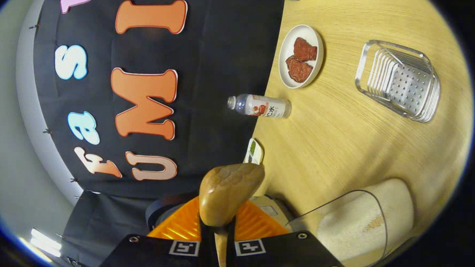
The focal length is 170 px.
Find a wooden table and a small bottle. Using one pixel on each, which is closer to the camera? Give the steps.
Wooden table: pixel (343, 139), depth ≈ 27.6 cm
Small bottle: pixel (260, 106), depth ≈ 46.8 cm
Comparison: 27.6 < 46.8
Answer: wooden table
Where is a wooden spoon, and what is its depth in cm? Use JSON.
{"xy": [228, 192], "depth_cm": 8.5}
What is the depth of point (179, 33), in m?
0.57
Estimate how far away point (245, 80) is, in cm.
68.9
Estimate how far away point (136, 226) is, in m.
0.95
